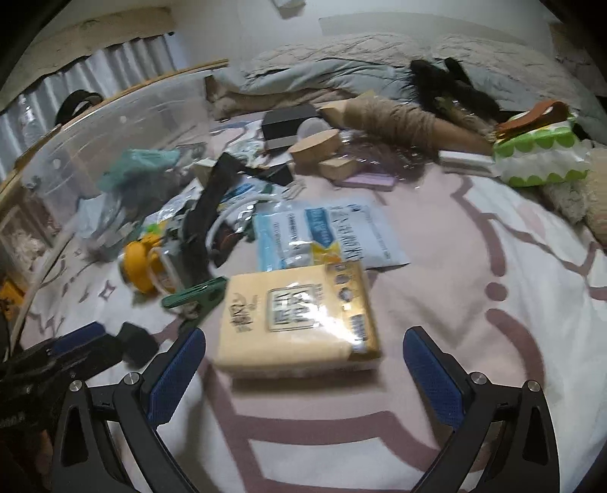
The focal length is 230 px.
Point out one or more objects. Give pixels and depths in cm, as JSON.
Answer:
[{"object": "tissue pack", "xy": [300, 315], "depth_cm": 10.0}]

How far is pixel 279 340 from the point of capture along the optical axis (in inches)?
3.65

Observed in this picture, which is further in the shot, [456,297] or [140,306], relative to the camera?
[140,306]

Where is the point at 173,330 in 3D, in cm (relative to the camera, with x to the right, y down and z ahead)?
(-9.6, 5.0, 14.5)

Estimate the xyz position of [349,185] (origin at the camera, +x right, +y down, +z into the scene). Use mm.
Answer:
(44, -77, 226)

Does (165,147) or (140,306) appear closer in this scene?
(140,306)

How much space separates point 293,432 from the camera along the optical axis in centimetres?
8.1

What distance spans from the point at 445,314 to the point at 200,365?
0.139m

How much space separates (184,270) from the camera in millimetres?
159

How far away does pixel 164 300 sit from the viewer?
0.430ft

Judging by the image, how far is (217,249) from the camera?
18.9cm

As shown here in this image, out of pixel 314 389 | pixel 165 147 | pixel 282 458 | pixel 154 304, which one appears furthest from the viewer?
pixel 165 147

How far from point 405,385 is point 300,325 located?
0.056 metres

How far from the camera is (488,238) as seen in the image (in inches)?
5.27

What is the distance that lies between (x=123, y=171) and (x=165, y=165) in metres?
0.086

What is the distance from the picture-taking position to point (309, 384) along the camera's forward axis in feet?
0.323

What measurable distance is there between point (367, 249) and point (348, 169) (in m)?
0.125

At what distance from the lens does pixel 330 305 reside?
10.1cm
